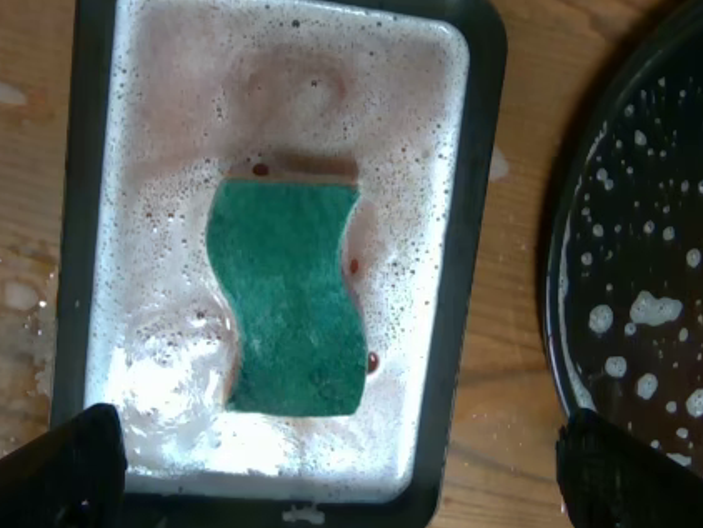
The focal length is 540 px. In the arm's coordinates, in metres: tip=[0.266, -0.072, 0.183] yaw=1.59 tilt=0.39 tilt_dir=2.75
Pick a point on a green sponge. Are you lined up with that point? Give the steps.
Green sponge: at (277, 220)
Going straight down, the gripper lands at: (286, 281)
Gap right in the image ≈ -0.004 m
Gap up in the image ≈ 0.029 m
Image right, in the arm's axes = (cos(yaw), sin(yaw)) = (cos(1.59), sin(1.59)) = (-0.019, 1.000)
Image up, in the arm's axes = (-sin(yaw), cos(yaw)) = (-1.000, -0.019)
Move = gap right × image right + gap up × image up = -0.004 × (-0.019, 1.000) + 0.029 × (-1.000, -0.019) = (-0.029, -0.005) m
Goal = tip + move = (0.266, -0.072) + (-0.029, -0.005) = (0.237, -0.077) m
Length of the move = √((-0.029)² + (-0.005)²) = 0.029 m
Lined up (within 0.02 m)? 0.029 ≥ 0.02, so no
